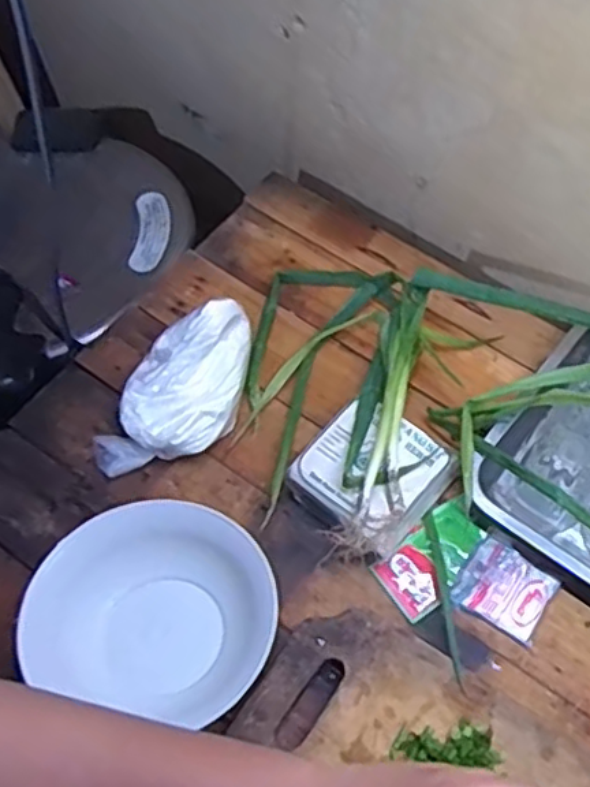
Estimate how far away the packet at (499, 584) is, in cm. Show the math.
Opposite edges: (463, 567), (544, 612)
Real size ≈ 7.9 cm
Size in the image = sqrt((544 - 463)^2 + (612 - 567)^2) = 93 px
Focal length ≈ 790 px
Depth = focal length * real size / size in the image = 790 * 7.9 / 93 = 67.1 cm
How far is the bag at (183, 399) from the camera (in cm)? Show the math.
Opposite edges: (239, 303), (112, 478)
Real size ≈ 19.6 cm
Size in the image = sqrt((239 - 112)^2 + (478 - 303)^2) = 216 px
Depth = focal length * real size / size in the image = 790 * 19.6 / 216 = 71.7 cm
